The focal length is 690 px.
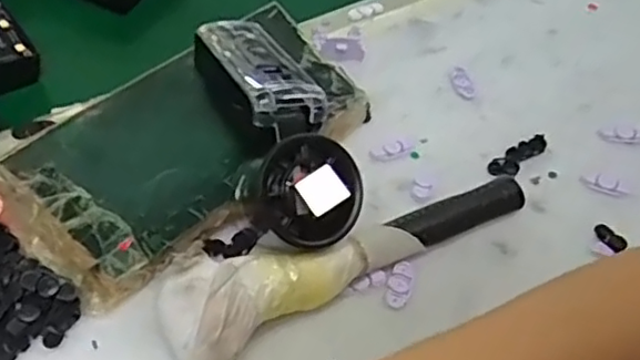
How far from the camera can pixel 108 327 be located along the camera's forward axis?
0.34 meters

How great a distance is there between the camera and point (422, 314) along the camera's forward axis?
14.78 inches

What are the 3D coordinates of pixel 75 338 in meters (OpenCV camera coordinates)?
(-0.125, 0.081, 0.336)

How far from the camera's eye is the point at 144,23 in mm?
604

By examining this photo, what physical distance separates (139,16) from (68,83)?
0.09m

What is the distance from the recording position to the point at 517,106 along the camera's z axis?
0.49m

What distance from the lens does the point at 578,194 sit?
1.463ft

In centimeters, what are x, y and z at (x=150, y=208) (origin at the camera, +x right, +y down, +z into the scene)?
(-9.4, 1.6, 37.3)

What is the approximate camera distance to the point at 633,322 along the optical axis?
0.32 metres

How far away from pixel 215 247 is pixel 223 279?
0.06m

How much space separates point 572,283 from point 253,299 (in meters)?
0.15

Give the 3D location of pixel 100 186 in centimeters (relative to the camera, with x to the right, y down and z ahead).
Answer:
(-12.3, 0.4, 37.6)

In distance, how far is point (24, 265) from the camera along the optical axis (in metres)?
0.35

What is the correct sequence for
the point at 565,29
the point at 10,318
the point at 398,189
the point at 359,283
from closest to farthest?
the point at 10,318, the point at 359,283, the point at 398,189, the point at 565,29

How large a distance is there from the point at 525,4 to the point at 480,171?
179 millimetres

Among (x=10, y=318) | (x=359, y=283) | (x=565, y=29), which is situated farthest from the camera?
(x=565, y=29)

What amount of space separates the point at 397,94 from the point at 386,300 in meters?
0.17

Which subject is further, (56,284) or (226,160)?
(226,160)

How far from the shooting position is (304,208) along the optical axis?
1.135ft

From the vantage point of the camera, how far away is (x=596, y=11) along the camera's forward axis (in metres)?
0.57

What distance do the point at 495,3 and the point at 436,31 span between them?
59mm

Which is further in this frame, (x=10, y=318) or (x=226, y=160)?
(x=226, y=160)
